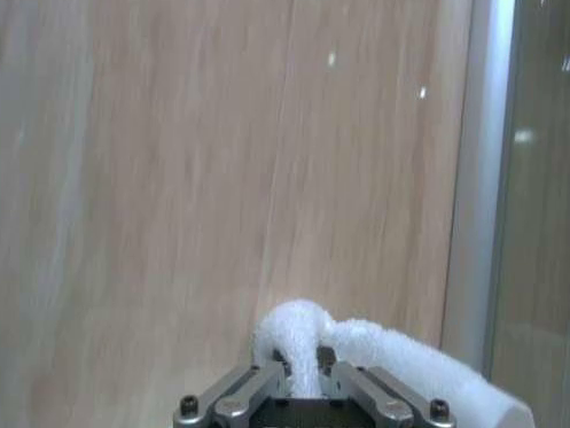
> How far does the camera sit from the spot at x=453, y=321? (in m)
About 0.283 metres.
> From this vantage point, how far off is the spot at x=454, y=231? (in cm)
About 29.1 centimetres.
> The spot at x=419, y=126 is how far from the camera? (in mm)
About 276 millimetres.
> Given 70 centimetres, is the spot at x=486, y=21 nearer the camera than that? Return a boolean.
True
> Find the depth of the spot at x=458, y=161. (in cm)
About 30.0 centimetres.
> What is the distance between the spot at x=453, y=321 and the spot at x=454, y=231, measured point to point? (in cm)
About 5.3 centimetres.
